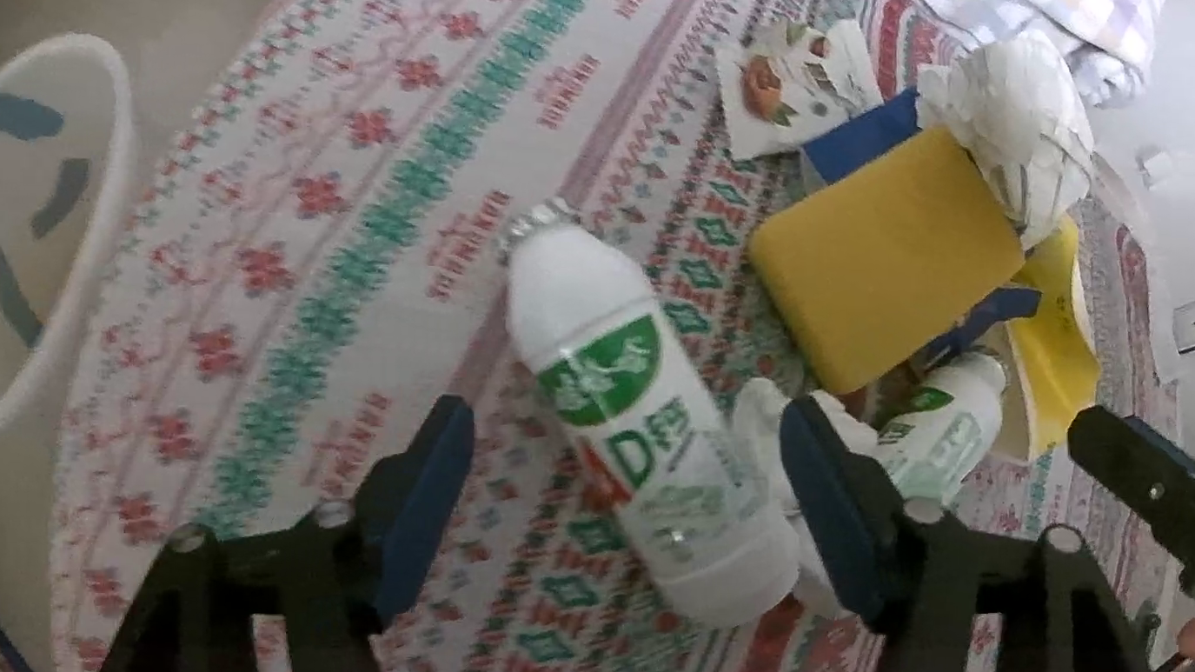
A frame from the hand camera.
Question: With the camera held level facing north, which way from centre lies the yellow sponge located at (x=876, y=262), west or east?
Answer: East.

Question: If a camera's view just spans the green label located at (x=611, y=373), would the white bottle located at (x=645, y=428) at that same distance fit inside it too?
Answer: No.

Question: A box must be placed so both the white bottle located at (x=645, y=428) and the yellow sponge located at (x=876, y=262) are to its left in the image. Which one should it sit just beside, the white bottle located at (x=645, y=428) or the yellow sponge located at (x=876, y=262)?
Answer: The yellow sponge.

